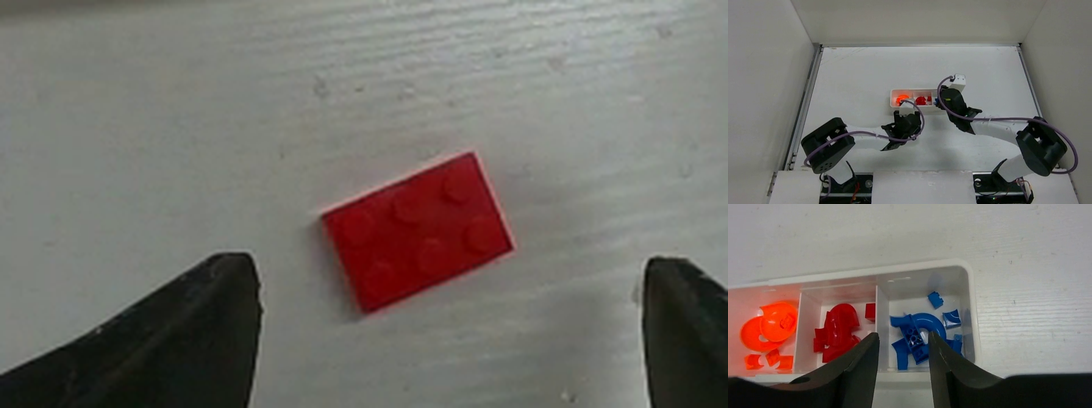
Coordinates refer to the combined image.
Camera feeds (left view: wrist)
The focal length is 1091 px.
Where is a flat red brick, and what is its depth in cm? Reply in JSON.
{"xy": [417, 231], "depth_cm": 15.6}
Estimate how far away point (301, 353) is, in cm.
16.1
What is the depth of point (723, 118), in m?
0.173
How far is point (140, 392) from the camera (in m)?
0.100
